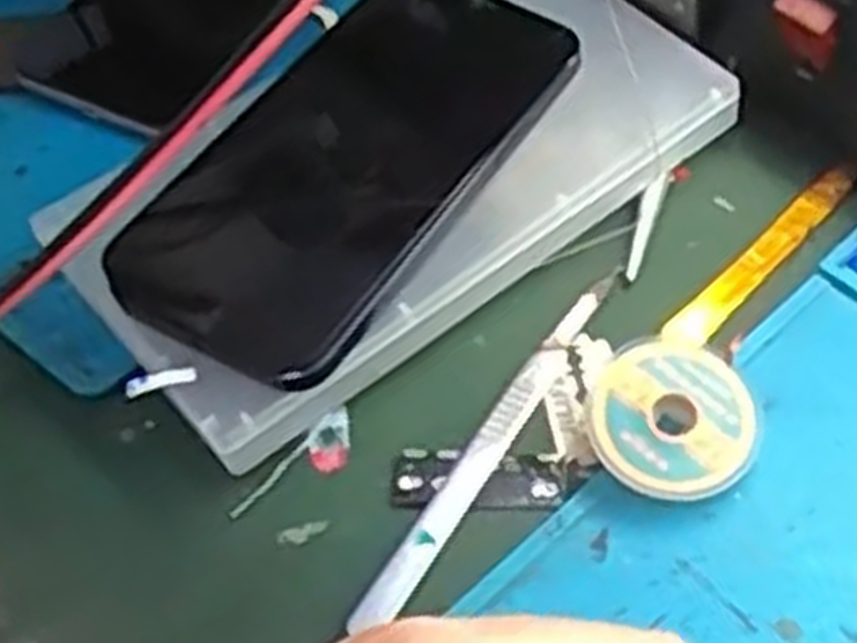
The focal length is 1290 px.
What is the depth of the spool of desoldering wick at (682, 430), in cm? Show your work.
Edge pixels: (586, 423), (758, 423)
True size ~ 4.5 cm
Size in the image = 758 - 586 = 172 px
Depth = focal length * true size / size in the image = 1290 * 4.5 / 172 = 33.8 cm
